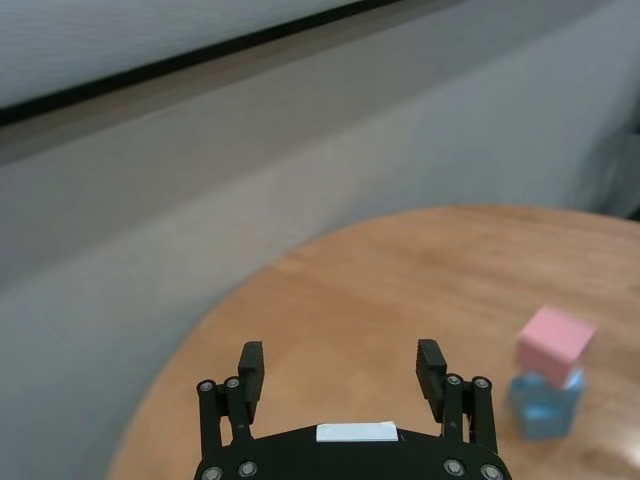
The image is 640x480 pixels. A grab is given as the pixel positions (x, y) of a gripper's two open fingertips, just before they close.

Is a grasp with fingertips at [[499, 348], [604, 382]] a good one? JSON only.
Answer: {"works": true}

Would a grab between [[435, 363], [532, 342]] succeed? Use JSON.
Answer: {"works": false, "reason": "finger_hits_object"}

